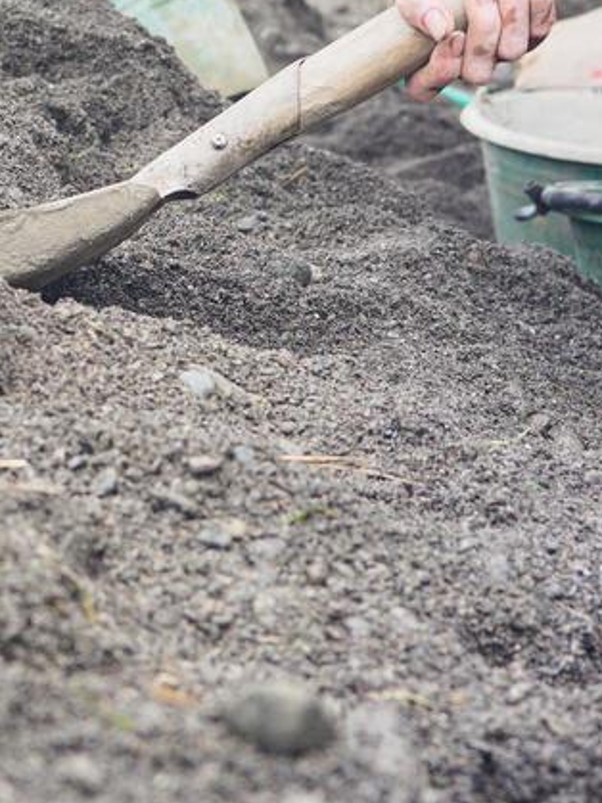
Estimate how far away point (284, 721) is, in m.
1.47
